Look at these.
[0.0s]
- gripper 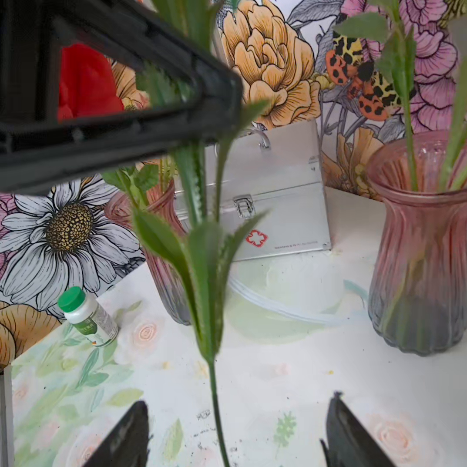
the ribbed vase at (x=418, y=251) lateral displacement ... 16.4 centimeters right
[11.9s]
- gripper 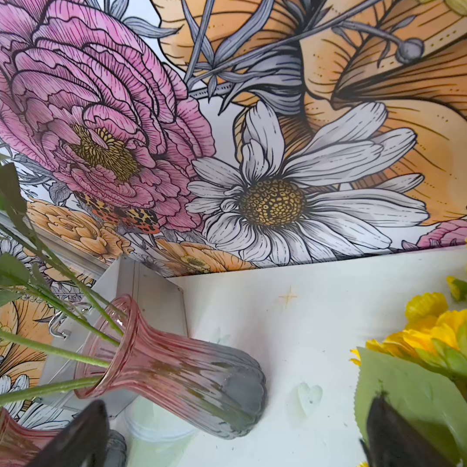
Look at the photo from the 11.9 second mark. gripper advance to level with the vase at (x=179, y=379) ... 16.0 centimeters
